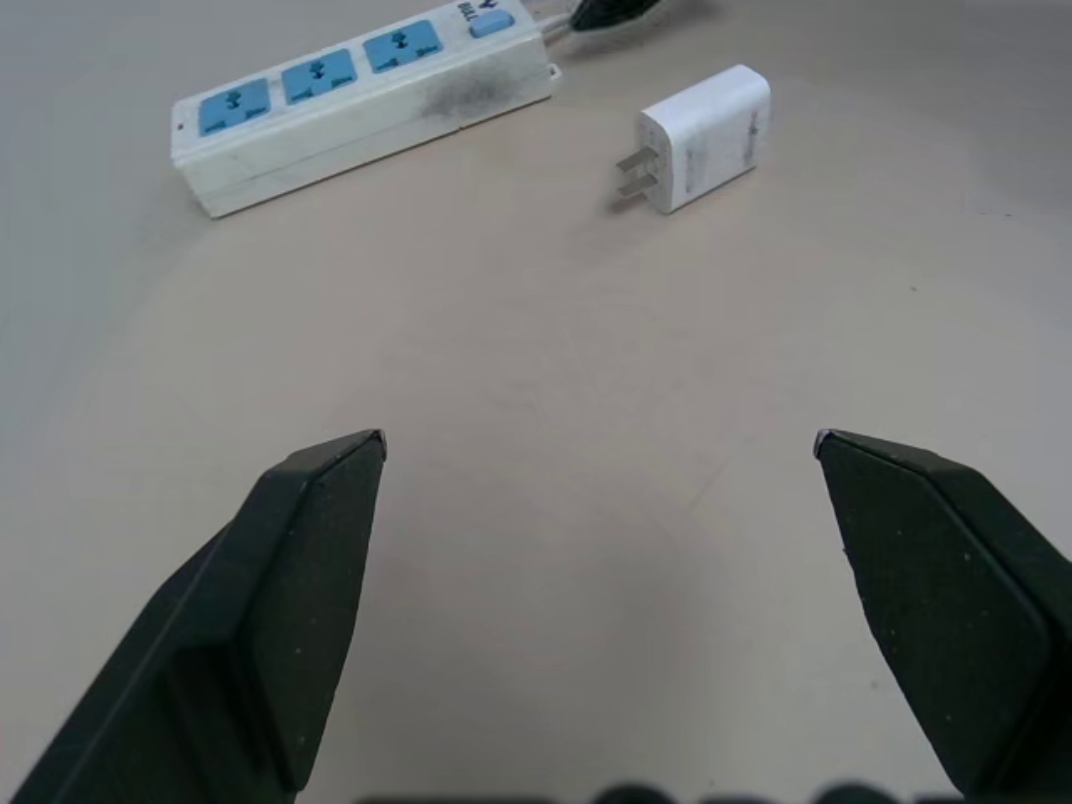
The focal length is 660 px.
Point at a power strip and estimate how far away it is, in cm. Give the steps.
Pixel: (448, 67)
Opposite edges: (176, 167), (541, 34)
Apparent size = √((541 - 176)² + (167 - 34)²) = 388 px
True size ≈ 15.4 cm
Distance from the camera = focal length × true size / apparent size = 660 × 15.4 / 388 = 26.2 cm
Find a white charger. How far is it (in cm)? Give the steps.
Pixel: (700, 138)
Opposite edges: (637, 172), (770, 100)
Apparent size = √((770 - 637)² + (172 - 100)²) = 151 px
True size ≈ 5.0 cm
Distance from the camera = focal length × true size / apparent size = 660 × 5.0 / 151 = 21.9 cm
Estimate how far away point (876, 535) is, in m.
0.087
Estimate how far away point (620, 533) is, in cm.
17.3
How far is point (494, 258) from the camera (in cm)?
24.1
